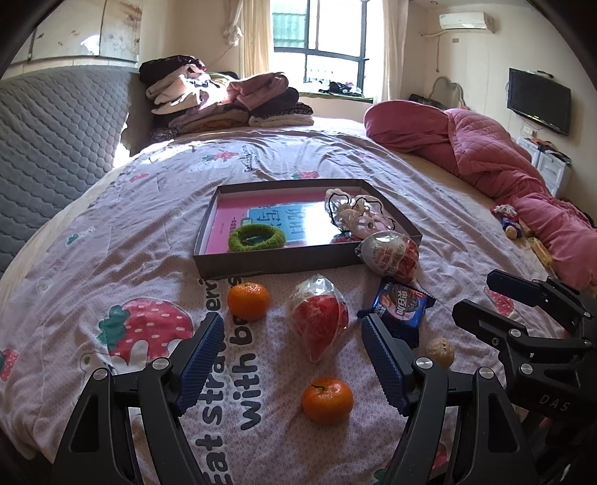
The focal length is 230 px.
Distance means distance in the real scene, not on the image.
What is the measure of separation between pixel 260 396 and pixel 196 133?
4.526 ft

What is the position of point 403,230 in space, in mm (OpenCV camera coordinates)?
(170, -41, 334)

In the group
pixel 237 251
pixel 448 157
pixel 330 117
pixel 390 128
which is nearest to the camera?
pixel 237 251

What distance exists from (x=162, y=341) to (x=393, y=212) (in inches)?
14.78

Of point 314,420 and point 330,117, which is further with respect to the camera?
point 330,117

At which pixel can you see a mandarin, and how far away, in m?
(327, 399), 0.139 m

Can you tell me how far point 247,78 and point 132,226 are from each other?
1.189 metres

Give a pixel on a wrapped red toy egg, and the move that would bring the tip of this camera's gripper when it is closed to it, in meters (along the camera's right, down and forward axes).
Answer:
(319, 321), offset (0.019, 0.015, 0.040)

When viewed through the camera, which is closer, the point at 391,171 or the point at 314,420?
the point at 314,420

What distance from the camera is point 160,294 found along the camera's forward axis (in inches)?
9.46

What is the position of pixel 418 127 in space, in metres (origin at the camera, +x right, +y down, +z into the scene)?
(0.512, -0.531, 0.746)

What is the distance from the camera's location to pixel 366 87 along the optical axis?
275.8 cm

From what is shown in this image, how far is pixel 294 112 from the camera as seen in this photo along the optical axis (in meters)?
1.176

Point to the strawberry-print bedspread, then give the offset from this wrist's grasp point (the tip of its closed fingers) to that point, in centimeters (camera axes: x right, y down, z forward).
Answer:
[112, 239], offset (-32.5, -6.4, 18.5)

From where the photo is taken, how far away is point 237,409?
15.1cm

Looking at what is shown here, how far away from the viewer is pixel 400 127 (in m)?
0.783

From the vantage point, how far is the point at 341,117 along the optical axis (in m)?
2.601

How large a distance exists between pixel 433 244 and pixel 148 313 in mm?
412

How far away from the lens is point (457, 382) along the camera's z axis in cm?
6.0

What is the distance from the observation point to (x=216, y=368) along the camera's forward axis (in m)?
0.178
